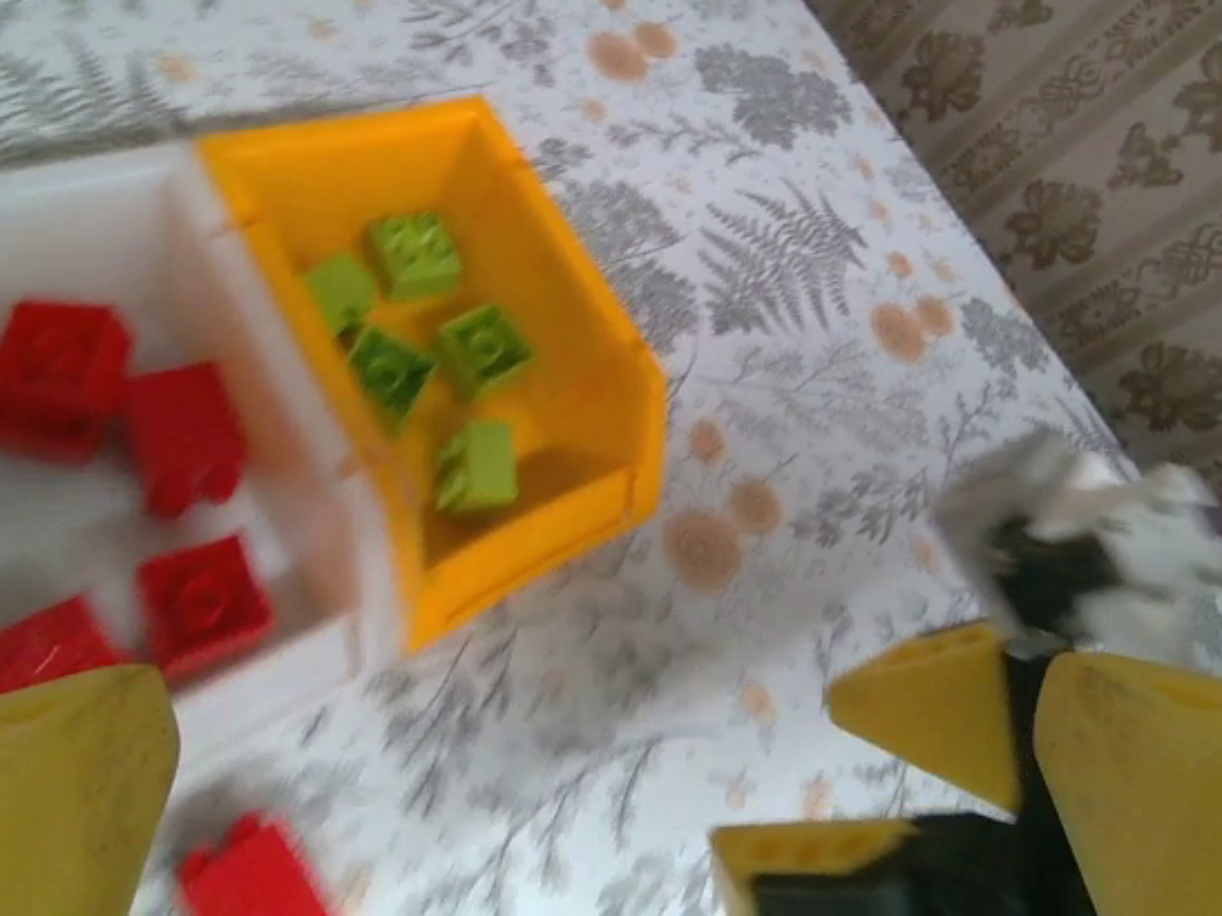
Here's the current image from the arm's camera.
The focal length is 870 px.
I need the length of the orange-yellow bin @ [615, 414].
Approx. 17.9 centimetres
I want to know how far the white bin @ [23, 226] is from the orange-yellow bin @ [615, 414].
Approx. 20.8 centimetres
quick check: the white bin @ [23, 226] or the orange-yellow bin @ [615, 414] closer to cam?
The white bin
